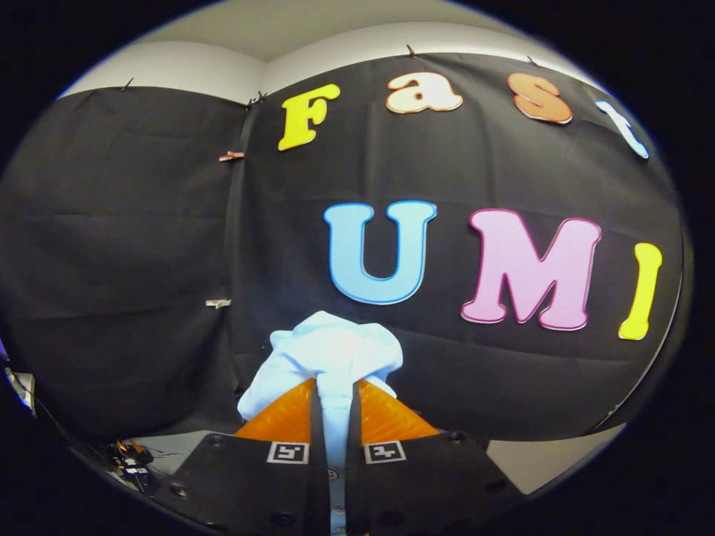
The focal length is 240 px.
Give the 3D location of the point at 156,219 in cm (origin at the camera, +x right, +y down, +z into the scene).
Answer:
(-75.3, -22.3, 67.3)

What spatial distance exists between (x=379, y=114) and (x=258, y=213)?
0.635 m

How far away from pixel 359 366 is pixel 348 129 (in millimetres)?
833

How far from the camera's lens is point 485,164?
528 millimetres

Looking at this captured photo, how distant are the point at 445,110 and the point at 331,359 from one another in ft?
2.609

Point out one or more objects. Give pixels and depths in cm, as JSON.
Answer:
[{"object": "booth wall", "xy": [139, 246], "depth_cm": 61.8}]

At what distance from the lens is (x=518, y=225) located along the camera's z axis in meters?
0.503

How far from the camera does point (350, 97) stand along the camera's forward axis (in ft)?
2.281

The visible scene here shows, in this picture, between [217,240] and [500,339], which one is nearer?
[500,339]

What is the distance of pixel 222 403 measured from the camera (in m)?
0.894

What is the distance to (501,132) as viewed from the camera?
1.596ft

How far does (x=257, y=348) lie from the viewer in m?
0.945

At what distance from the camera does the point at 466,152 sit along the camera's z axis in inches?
21.57

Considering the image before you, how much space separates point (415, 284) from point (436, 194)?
0.281 meters

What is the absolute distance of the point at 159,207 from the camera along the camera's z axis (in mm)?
678

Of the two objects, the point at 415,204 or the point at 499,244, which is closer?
the point at 499,244

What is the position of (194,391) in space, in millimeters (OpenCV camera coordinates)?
(-736, 649, 791)

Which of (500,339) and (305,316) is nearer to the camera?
(500,339)
